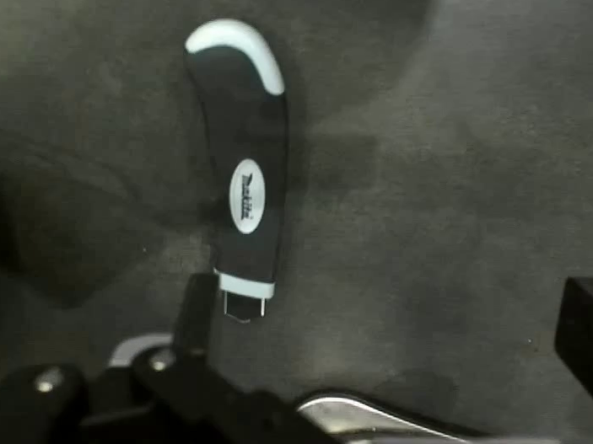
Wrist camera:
Prompt: the depth at the dark counter at (497, 179), in centimetres? Answer in JSON.
Response: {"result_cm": 31.4}

Prompt: Camera distance of the point at (406, 168), in centimetres? Answer in JSON.
Response: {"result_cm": 31.1}

Prompt: Hey, which is nearer the camera, the point at (240, 58) or the point at (564, 191)? Answer in JSON.
Response: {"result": "point at (240, 58)"}

Prompt: I'd like the distance from the camera to the point at (272, 65). In centimetres, please. Answer in JSON.
Response: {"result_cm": 27.8}

Prompt: Which has the lower depth value, the point at (180, 60) or the point at (426, 328)? Answer in JSON.
Response: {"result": "point at (180, 60)"}

